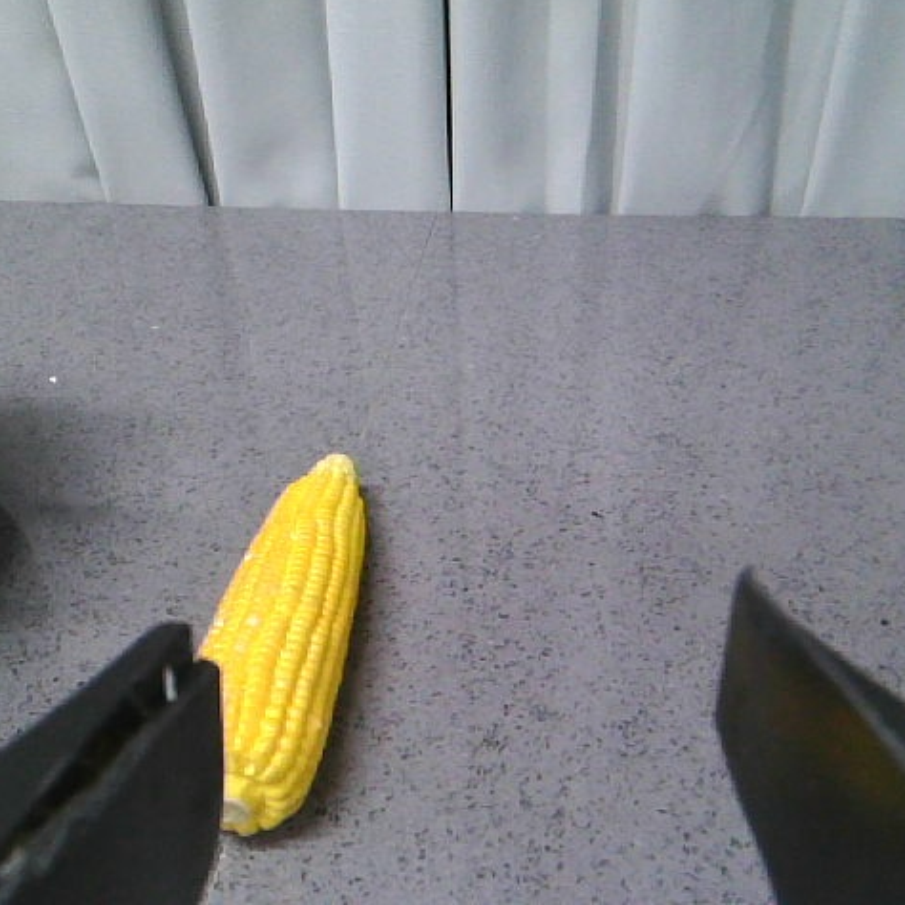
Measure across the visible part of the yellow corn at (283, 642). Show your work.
Actual size ≈ 4.8 cm
Edge pixels: (211, 628), (344, 654)
Apparent size = sqrt((344 - 211)^2 + (654 - 628)^2) = 136 px
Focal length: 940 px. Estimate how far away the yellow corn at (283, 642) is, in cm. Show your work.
Distance = focal length * actual size / apparent size = 940 * 4.8 / 136 = 33.2 cm
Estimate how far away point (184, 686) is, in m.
0.103
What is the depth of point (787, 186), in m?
0.699
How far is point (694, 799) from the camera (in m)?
0.320
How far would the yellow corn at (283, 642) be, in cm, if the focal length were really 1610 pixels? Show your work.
Distance = focal length * actual size / apparent size = 1610 * 4.8 / 136 = 56.8 cm
